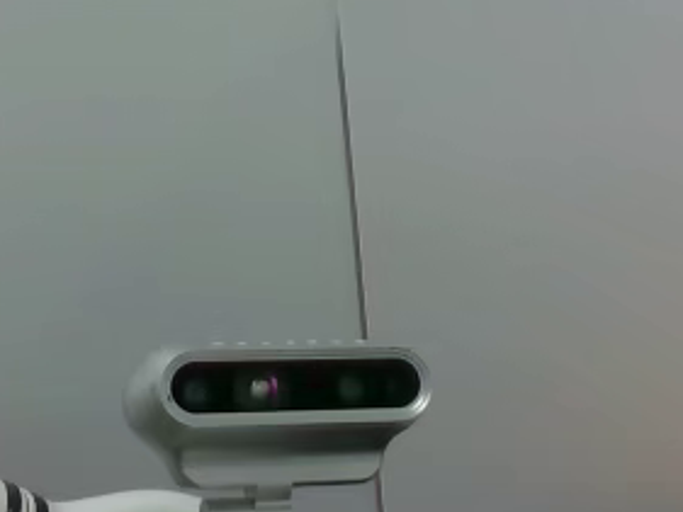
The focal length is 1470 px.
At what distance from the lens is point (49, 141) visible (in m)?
0.731

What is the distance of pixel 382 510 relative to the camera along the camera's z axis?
2.484 ft

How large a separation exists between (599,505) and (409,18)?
273 millimetres

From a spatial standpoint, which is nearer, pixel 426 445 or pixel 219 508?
pixel 219 508

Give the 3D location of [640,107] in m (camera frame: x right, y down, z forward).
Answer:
(0.158, -0.079, 0.793)

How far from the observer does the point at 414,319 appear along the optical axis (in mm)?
763

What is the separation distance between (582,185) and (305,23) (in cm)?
16.9

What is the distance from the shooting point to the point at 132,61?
2.430ft

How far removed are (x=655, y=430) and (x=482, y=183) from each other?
6.23 inches

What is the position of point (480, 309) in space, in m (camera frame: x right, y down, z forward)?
(0.072, 0.028, 0.770)

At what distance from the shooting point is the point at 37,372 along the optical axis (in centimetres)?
72.3

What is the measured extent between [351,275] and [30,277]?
0.163 meters

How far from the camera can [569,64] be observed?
0.786 metres

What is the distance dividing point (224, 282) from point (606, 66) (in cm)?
23.4

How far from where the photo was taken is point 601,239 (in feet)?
2.576

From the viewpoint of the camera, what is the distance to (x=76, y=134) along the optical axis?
73.3cm

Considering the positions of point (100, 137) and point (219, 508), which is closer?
point (219, 508)

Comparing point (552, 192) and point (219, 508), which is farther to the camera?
point (552, 192)

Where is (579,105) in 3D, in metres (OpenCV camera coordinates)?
(0.125, -0.080, 0.786)

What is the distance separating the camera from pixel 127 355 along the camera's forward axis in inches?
28.85

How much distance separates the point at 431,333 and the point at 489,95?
0.423 feet
